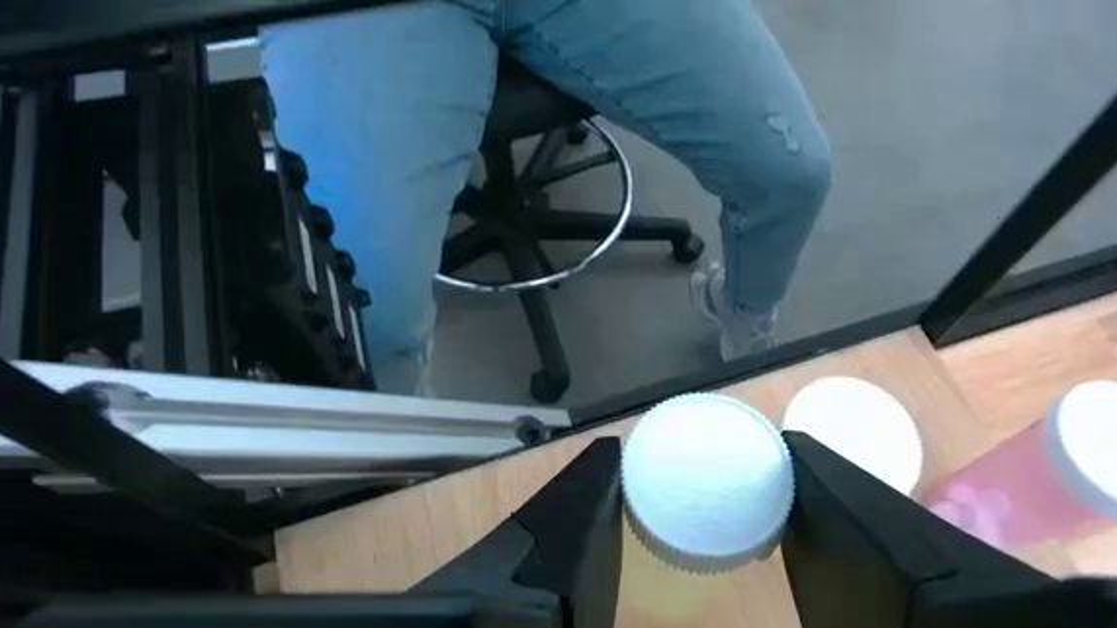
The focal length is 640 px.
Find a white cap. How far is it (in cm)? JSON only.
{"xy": [709, 470], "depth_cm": 9.4}
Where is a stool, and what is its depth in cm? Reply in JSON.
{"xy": [517, 224], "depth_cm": 107.0}
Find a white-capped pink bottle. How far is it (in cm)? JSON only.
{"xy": [1100, 462], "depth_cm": 11.6}
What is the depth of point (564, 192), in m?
1.211
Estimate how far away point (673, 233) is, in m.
1.130
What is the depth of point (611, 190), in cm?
122.2
